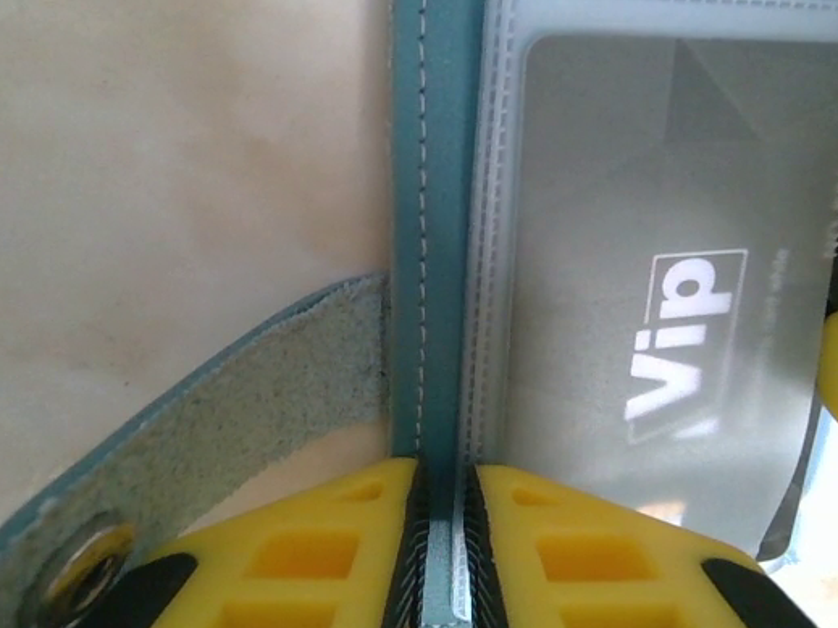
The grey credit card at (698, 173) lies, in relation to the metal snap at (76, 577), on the right side of it in the image.
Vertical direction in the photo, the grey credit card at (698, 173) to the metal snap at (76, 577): down.
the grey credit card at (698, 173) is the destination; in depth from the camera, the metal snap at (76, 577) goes farther
